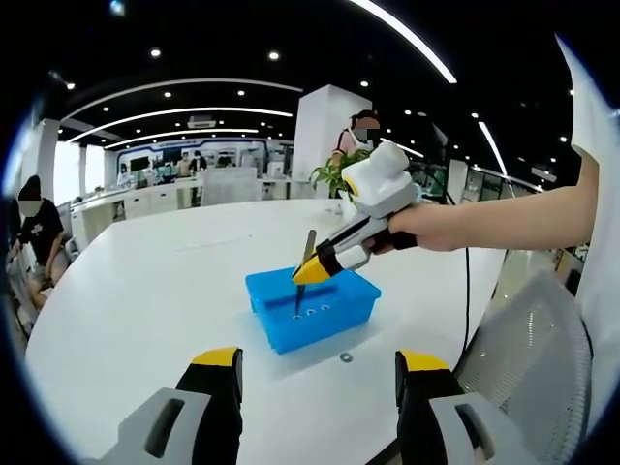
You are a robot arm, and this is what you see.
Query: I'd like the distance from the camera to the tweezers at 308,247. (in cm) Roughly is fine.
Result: 26
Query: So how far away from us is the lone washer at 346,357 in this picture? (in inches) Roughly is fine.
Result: 9
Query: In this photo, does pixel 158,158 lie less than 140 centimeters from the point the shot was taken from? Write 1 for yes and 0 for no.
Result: 0
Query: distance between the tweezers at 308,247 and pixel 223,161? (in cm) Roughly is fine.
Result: 505
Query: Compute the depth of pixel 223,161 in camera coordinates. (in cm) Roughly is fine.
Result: 417
